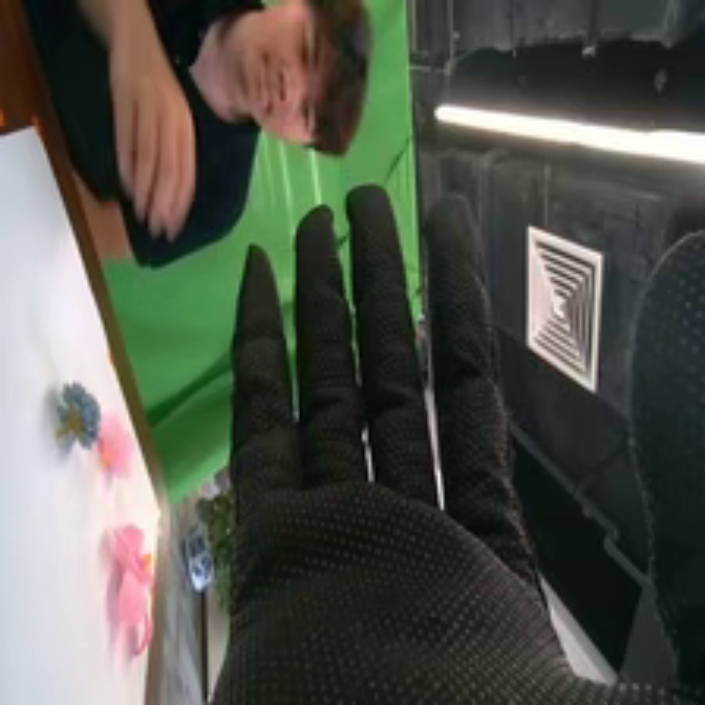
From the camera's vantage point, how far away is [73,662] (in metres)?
0.251

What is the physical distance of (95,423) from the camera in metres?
0.304

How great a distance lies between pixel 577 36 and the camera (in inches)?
69.31

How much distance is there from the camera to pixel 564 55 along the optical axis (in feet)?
5.973

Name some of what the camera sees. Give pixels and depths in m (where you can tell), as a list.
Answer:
- lit strip light [568, 136]
- square vent [564, 306]: 1.974 m

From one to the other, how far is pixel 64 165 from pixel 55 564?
0.277m

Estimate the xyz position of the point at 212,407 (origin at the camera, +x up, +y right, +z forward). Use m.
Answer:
(-0.115, -0.512, 1.265)

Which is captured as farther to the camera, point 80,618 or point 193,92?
point 193,92

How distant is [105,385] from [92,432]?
9.9cm

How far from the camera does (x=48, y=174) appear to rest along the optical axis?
0.352 meters

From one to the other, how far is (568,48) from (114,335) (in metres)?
2.126

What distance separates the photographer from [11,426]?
0.771 feet

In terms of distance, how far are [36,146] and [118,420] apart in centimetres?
16.9

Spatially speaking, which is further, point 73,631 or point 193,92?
point 193,92

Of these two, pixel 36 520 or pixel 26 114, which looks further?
pixel 26 114

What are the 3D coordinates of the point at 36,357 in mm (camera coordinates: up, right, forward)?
(-3, -248, 274)

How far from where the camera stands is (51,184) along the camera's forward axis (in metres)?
0.356

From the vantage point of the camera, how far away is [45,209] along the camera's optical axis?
33.2 cm
